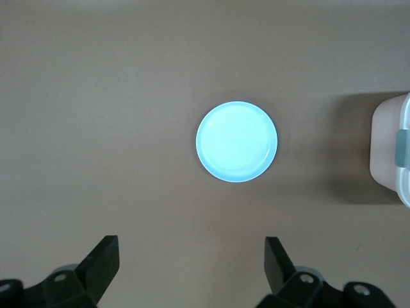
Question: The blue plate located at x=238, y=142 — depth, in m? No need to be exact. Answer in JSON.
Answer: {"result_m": 0.58}

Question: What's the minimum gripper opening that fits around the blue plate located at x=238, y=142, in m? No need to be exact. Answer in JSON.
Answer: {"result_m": 0.19}

